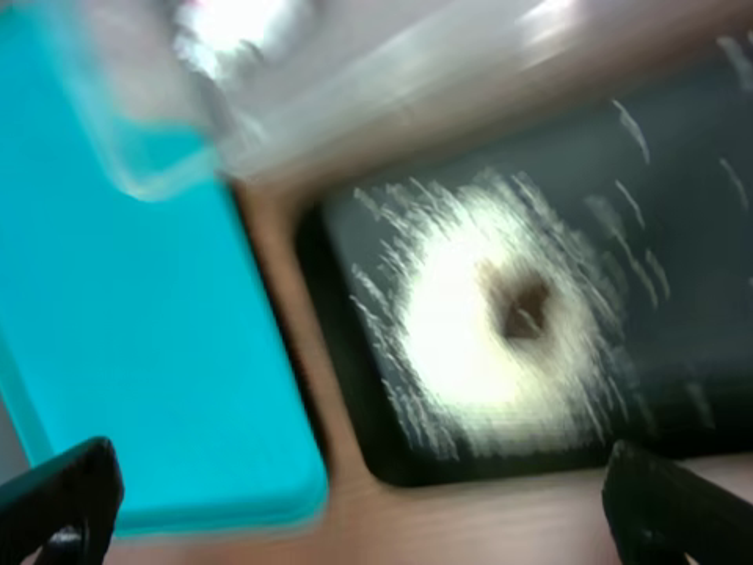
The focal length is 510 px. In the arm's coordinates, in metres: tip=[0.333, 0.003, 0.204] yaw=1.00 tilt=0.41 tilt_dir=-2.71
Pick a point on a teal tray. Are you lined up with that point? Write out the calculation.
Teal tray: pixel (104, 280)
Where the gripper would land: (489, 269)
Gap right in the picture ≈ -0.292 m
Gap up in the picture ≈ -0.030 m
Picture right, in the arm's axes = (cos(yaw), sin(yaw)) = (cos(1.00), sin(1.00)) = (0.540, 0.841)
Picture up, in the arm's axes = (-sin(yaw), cos(yaw)) = (-0.841, 0.540)
Move = gap right * picture right + gap up * picture up = -0.292 * (0.540, 0.841) + (-0.030) * (-0.841, 0.540) = (-0.132, -0.262) m
Target = tip + move = (0.333, 0.003) + (-0.132, -0.262) = (0.201, -0.259) m
Length of the move = sqrt((-0.132)^2 + (-0.262)^2) = 0.293 m
Lined up (within 0.02 m)? 0.293 >= 0.02, so no
